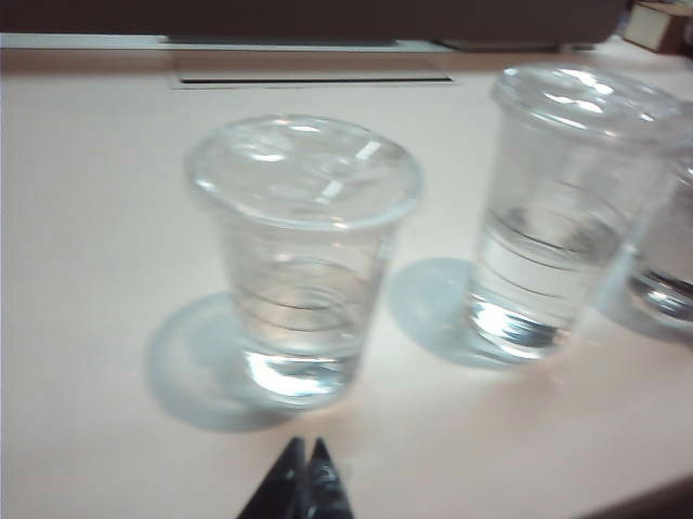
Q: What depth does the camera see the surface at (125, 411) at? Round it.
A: 24 centimetres.
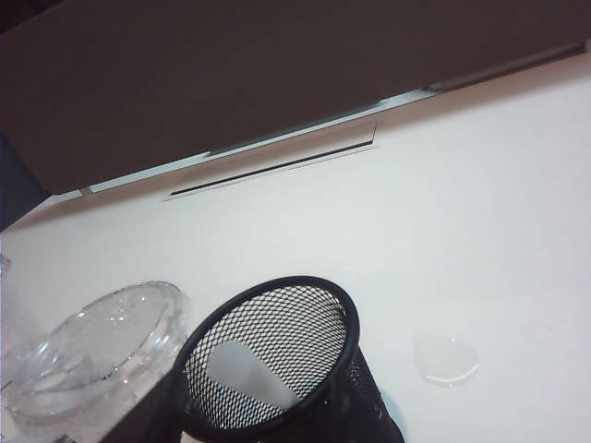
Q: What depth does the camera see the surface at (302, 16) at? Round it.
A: 65 centimetres.
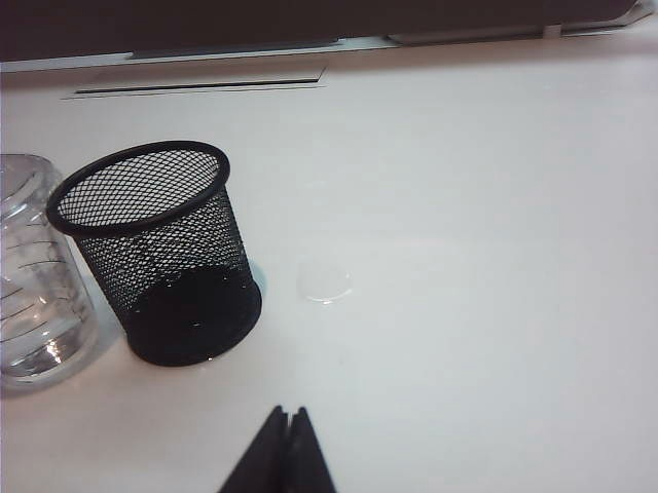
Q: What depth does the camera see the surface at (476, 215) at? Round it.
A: 35 centimetres.
